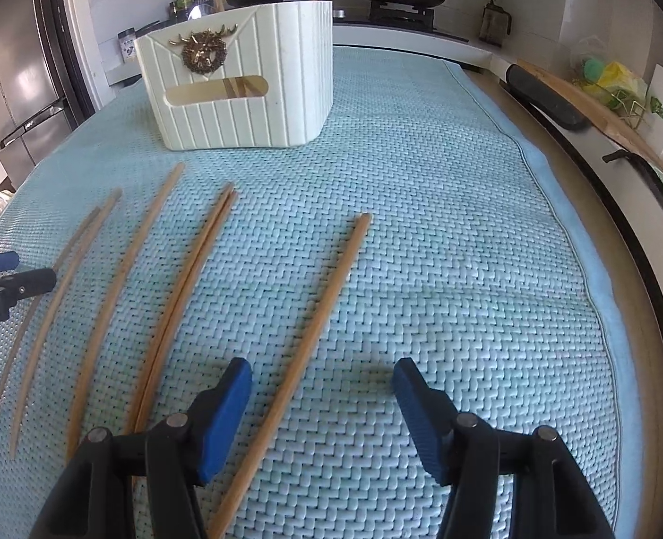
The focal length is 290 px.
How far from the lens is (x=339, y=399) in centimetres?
11.3

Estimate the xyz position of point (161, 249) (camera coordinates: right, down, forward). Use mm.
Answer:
(-108, -14, 162)

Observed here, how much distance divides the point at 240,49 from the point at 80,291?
0.199 m

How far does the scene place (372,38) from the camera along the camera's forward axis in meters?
0.479

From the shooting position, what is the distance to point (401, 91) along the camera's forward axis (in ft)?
1.076

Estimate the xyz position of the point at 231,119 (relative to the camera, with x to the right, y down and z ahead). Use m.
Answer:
(-0.079, -0.123, 0.204)

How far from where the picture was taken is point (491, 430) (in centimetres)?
6.5

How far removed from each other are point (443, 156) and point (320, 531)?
10.68 inches

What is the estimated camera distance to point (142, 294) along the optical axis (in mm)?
142

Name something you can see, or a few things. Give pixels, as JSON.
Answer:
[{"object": "fridge", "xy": [17, 68]}, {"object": "cutting board", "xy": [584, 100]}]

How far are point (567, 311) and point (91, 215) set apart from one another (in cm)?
37.0

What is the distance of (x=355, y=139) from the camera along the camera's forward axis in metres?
0.237

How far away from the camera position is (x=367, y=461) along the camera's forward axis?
3.80 inches

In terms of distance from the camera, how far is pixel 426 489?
0.088 m

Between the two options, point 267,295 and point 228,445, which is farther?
point 267,295

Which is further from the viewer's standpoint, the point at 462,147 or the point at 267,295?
the point at 462,147

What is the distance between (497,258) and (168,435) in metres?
0.184

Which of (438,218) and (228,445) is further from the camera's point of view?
(438,218)
